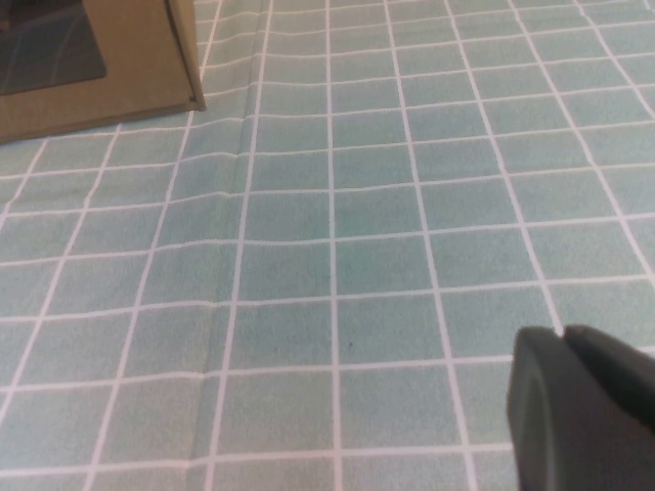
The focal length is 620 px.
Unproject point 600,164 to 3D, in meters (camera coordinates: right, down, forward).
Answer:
(0.149, -0.047, 0.330)

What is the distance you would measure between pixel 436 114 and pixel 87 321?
0.233m

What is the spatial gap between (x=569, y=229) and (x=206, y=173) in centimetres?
20.0

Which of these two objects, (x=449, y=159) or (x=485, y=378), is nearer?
(x=485, y=378)

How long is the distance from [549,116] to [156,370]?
0.861ft

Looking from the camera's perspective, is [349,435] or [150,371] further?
[150,371]

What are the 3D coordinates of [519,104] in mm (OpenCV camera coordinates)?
(121, -90, 378)

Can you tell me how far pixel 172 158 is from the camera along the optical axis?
1.242 ft

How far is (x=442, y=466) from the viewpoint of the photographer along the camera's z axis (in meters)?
0.222

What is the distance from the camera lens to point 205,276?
0.303 metres

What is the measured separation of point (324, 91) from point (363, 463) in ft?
0.865

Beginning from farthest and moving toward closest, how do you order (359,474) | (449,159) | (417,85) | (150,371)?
(417,85) → (449,159) → (150,371) → (359,474)

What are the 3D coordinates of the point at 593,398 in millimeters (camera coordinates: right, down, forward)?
(36, 19, 82)

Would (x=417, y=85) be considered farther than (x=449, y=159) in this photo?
Yes

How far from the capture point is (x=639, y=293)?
0.877 feet

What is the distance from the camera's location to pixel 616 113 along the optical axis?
0.361 metres

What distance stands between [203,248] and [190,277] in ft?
0.067

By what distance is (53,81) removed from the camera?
0.385 meters

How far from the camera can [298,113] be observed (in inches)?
15.69

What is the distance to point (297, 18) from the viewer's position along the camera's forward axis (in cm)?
49.4

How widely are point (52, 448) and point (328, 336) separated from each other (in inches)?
4.68

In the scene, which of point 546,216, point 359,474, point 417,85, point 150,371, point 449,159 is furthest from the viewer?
point 417,85

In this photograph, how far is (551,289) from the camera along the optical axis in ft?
0.897
